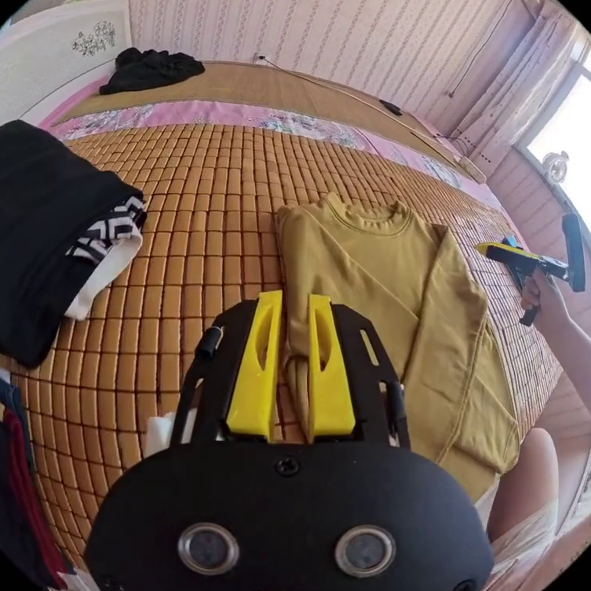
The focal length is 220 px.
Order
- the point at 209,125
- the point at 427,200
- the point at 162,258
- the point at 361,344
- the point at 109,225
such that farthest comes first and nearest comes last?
the point at 427,200, the point at 209,125, the point at 162,258, the point at 109,225, the point at 361,344

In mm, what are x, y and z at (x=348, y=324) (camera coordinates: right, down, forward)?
(24, 13, 98)

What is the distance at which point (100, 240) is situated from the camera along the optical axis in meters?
0.169

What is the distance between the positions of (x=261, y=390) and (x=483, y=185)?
154.0 centimetres

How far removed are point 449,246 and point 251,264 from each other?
0.407 meters

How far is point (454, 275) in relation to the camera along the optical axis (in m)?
0.371

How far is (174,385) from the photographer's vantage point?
0.611 feet

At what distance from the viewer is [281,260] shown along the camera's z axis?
11.01 inches

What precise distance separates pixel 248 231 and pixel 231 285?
0.084 metres

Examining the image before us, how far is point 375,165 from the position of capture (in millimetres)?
502

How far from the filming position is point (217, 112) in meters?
0.450

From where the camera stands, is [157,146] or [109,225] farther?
[157,146]

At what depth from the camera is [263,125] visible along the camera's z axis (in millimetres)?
458

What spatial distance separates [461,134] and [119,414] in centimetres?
239.1

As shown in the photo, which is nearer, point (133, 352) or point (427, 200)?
point (133, 352)

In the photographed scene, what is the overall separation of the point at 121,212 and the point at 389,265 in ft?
1.208

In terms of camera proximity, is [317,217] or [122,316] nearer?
[122,316]

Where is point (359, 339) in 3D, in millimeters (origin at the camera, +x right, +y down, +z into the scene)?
(27, 19, 90)

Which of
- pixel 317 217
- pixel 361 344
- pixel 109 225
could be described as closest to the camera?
pixel 361 344

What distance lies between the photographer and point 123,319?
0.197 meters

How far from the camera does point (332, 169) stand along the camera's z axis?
43.1 cm

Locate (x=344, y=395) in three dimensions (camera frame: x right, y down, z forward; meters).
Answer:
(0.017, 0.034, 0.069)

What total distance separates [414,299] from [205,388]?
331 millimetres
